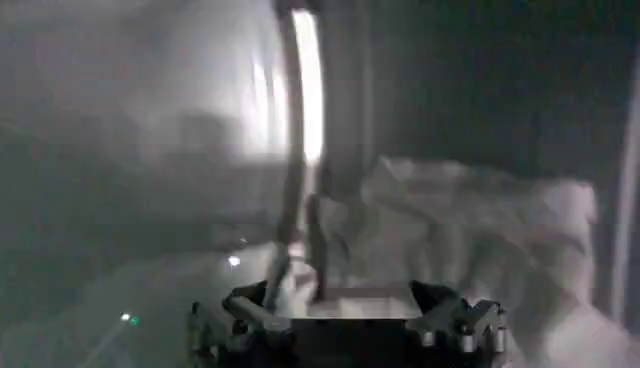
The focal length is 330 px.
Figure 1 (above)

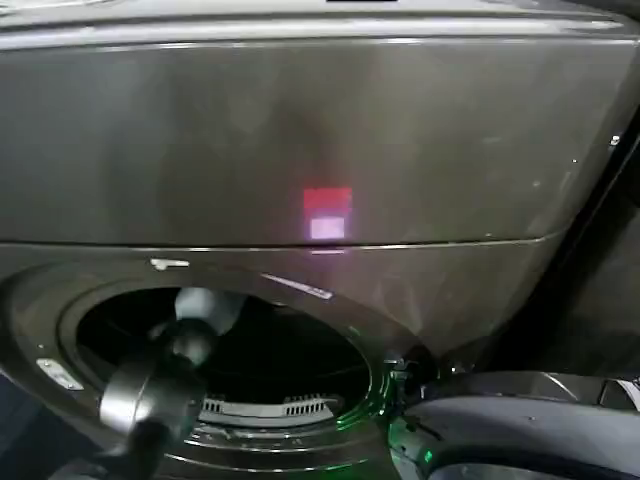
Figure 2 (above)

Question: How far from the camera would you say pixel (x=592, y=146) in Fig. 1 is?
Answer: 25.1 cm

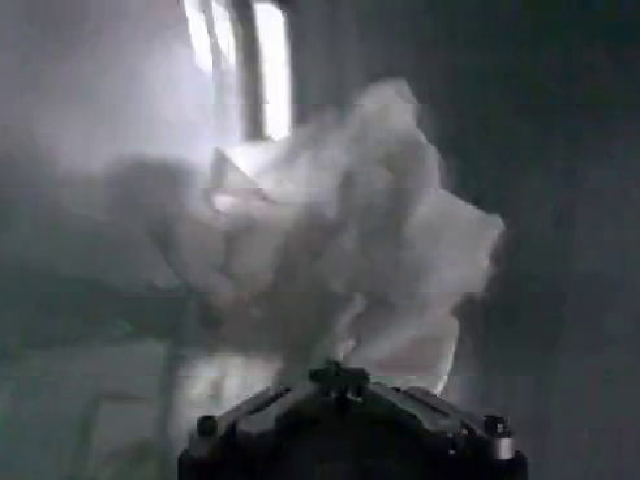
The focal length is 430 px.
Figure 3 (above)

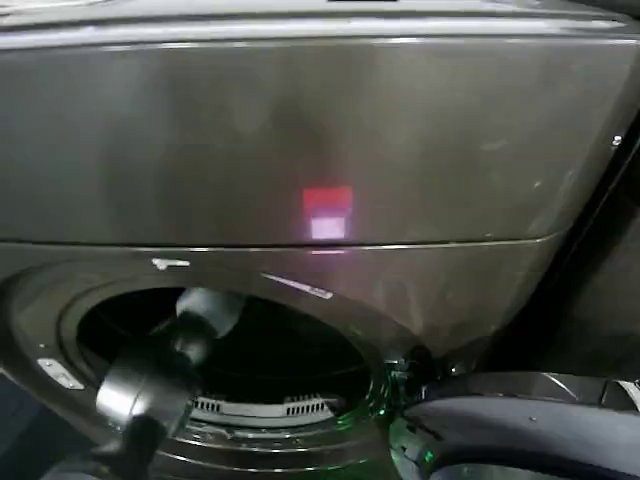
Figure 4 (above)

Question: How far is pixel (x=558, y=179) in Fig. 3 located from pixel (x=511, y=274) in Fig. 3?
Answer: 7.2 cm

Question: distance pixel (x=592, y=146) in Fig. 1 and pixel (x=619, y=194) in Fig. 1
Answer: 4.0 cm

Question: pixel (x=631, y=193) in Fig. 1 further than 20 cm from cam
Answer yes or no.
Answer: yes

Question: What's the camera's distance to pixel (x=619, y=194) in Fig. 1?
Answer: 24.6 cm

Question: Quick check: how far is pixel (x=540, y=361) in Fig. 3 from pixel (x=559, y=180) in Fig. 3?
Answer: 11.9 cm

